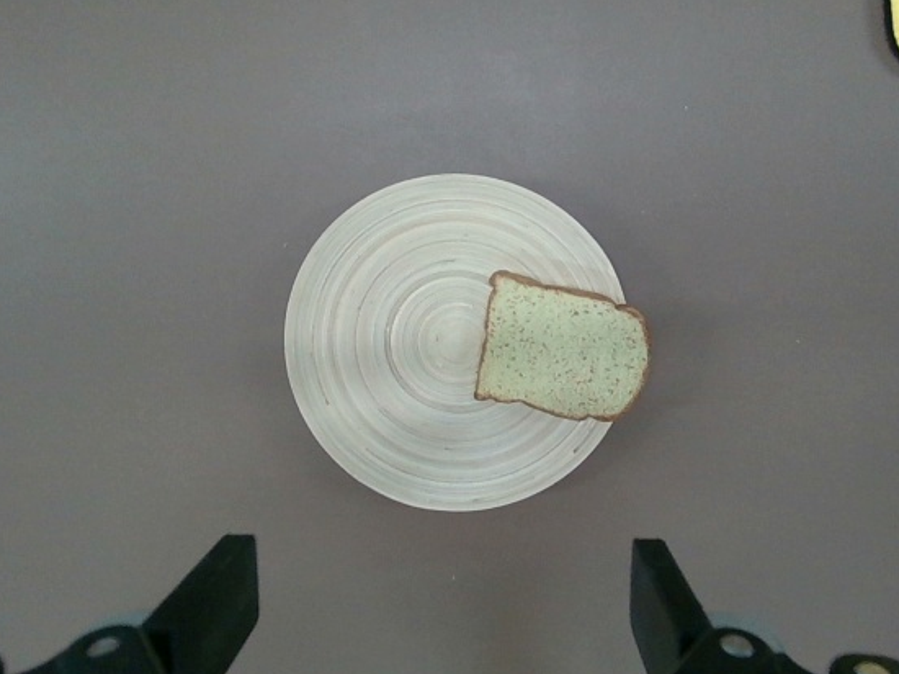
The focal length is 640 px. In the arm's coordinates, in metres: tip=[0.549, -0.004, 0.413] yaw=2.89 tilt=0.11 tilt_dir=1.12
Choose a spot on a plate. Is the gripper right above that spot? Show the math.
Plate: pixel (386, 313)
Spot straight below the gripper: (485, 291)
Offset right in the image ~ -0.089 m
Offset up in the image ~ -0.019 m
Image right, in the arm's axes = (cos(yaw), sin(yaw)) = (cos(2.89), sin(2.89)) = (-0.969, 0.249)
Image up, in the arm's axes = (-sin(yaw), cos(yaw)) = (-0.249, -0.969)
Move = offset right * image right + offset up * image up = -0.089 * (-0.969, 0.249) + (-0.019) * (-0.249, -0.969) = (0.091, -0.004) m
New position = tip + move = (0.549, -0.004) + (0.091, -0.004) = (0.640, -0.008) m
Length of the move = sqrt(0.091**2 + (-0.004)**2) = 0.091 m
Lined up (within 0.02 m)? 0.091 >= 0.02, so no
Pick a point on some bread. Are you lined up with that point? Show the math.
Bread: pixel (564, 349)
Spot straight below the gripper: (485, 291)
Offset right in the image ~ 0.066 m
Offset up in the image ~ -0.044 m
Image right, in the arm's axes = (cos(yaw), sin(yaw)) = (cos(2.89), sin(2.89)) = (-0.969, 0.249)
Image up, in the arm's axes = (-sin(yaw), cos(yaw)) = (-0.249, -0.969)
Move = offset right * image right + offset up * image up = 0.066 * (-0.969, 0.249) + (-0.044) * (-0.249, -0.969) = (-0.053, 0.059) m
New position = tip + move = (0.549, -0.004) + (-0.053, 0.059) = (0.496, 0.055) m
Length of the move = sqrt((-0.053)**2 + 0.059**2) = 0.079 m
Lined up (within 0.02 m)? 0.079 >= 0.02, so no
